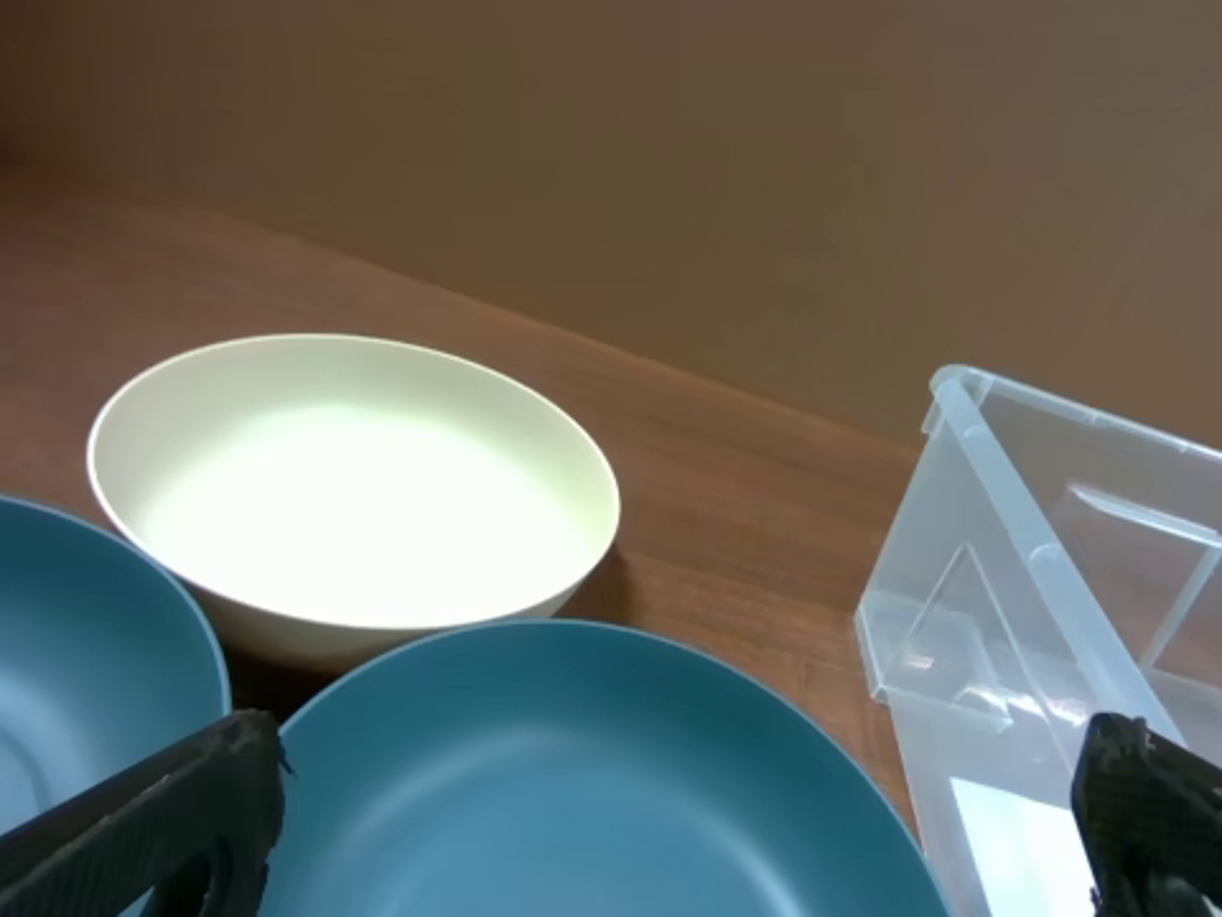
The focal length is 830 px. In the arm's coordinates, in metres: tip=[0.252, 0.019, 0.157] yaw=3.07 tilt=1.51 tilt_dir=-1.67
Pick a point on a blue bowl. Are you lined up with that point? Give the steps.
Blue bowl: at (47, 663)
Spot straight below the gripper: below the image
Gap right in the image ≈ -0.155 m
Gap up in the image ≈ 0.124 m
Image right, in the arm's axes = (cos(yaw), sin(yaw)) = (cos(3.07), sin(3.07)) = (-0.997, 0.072)
Image up, in the arm's axes = (-sin(yaw), cos(yaw)) = (-0.072, -0.997)
Move = gap right × image right + gap up × image up = -0.155 × (-0.997, 0.072) + 0.124 × (-0.072, -0.997) = (0.146, -0.135) m
New position = tip + move = (0.252, 0.019) + (0.146, -0.135) = (0.398, -0.116) m
Distance to move = √(0.146² + (-0.135)²) = 0.199 m
Lined up (within 0.02 m)? 0.199 ≥ 0.02, so no
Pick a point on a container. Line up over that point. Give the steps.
Container: at (1126, 574)
Spot straight below the gripper: below the image
Gap right in the image ≈ 0.292 m
Gap up in the image ≈ 0.290 m
Image right, in the arm's axes = (cos(yaw), sin(yaw)) = (cos(3.07), sin(3.07)) = (-0.997, 0.072)
Image up, in the arm's axes = (-sin(yaw), cos(yaw)) = (-0.072, -0.997)
Move = gap right × image right + gap up × image up = 0.292 × (-0.997, 0.072) + 0.290 × (-0.072, -0.997) = (-0.312, -0.268) m
New position = tip + move = (0.252, 0.019) + (-0.312, -0.268) = (-0.060, -0.249) m
Distance to move = √((-0.312)² + (-0.268)²) = 0.411 m
Already lined up (within 0.02 m)? 0.411 ≥ 0.02, so no
